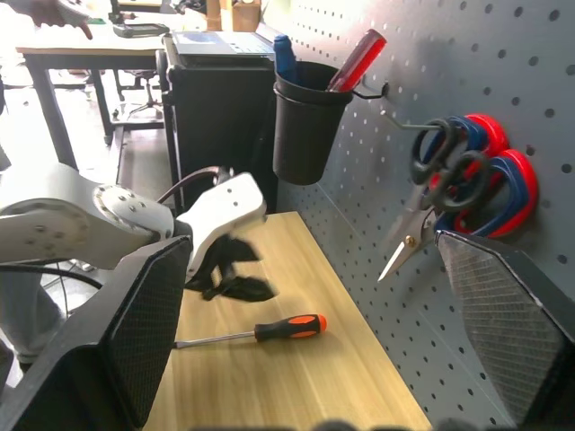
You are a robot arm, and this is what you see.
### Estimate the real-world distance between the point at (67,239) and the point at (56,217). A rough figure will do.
2 cm

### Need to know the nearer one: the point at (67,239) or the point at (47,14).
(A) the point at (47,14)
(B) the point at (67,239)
B

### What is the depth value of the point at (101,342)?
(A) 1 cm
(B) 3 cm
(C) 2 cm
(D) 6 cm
D

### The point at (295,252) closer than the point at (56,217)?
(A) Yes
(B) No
B

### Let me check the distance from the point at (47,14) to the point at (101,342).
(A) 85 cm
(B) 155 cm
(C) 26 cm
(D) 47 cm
A

